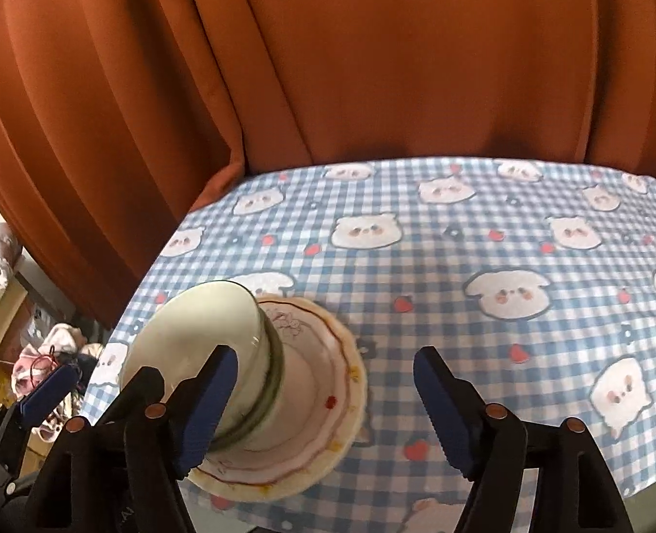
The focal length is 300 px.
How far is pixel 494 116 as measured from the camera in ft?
1.48

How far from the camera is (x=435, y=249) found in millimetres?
378

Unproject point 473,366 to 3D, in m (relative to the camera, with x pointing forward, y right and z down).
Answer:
(0.261, 0.145, 0.099)

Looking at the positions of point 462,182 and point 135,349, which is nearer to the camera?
point 135,349

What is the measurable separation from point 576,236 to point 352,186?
0.40 metres

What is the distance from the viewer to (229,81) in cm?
43.5

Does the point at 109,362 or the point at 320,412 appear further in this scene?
the point at 109,362

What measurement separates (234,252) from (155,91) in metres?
0.39

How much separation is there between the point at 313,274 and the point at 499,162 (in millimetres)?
427

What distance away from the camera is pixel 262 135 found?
0.53 metres

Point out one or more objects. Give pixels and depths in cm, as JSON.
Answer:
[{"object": "table", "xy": [496, 256], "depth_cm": 35.0}, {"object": "orange curtain", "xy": [375, 62], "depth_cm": 41.4}, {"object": "bowls", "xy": [200, 329], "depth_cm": 21.8}]

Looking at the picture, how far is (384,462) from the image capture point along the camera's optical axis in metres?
0.22

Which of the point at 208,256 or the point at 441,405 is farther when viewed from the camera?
the point at 208,256

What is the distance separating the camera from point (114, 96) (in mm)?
416

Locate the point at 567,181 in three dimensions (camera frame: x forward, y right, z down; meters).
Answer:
(0.435, 0.477, -0.173)

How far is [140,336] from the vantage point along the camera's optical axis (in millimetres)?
206

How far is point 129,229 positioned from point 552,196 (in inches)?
38.61

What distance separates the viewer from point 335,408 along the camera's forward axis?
0.699ft
